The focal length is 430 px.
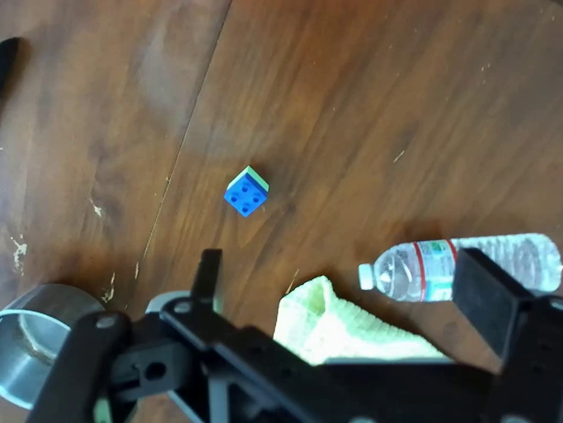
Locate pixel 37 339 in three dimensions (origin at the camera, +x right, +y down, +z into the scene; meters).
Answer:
(-0.334, 0.176, 0.571)

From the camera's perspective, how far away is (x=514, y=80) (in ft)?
1.408

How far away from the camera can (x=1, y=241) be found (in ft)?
1.722

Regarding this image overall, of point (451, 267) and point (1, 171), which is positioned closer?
point (451, 267)

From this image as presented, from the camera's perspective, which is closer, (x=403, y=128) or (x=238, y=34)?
(x=238, y=34)

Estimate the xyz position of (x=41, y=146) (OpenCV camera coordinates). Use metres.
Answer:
(-0.272, -0.074, 0.474)

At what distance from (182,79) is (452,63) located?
0.877 ft

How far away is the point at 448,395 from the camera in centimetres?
8.7

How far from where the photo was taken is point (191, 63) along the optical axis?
434 millimetres

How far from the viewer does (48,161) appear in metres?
0.480

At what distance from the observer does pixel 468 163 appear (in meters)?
0.463

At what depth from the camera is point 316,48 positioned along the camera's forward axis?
16.69 inches

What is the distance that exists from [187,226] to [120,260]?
0.103 meters

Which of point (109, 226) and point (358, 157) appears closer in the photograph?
point (358, 157)

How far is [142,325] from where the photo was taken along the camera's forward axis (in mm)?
113

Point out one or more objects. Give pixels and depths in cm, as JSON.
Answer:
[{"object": "block", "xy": [247, 194], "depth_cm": 44.3}, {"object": "bottle", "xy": [434, 268], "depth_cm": 44.8}]

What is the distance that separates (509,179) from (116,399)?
0.467 m

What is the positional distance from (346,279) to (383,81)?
0.232 metres
